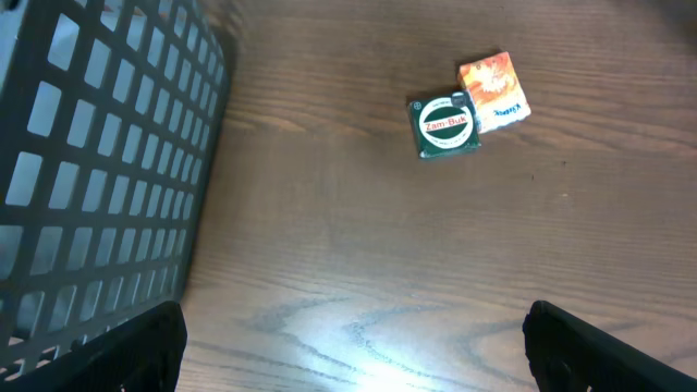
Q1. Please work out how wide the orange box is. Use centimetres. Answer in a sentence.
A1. It's about 5.0 centimetres across.

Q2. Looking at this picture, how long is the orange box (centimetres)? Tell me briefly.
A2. Approximately 7.4 centimetres.

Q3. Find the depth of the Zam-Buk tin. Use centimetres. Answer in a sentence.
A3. It's 37.4 centimetres away.

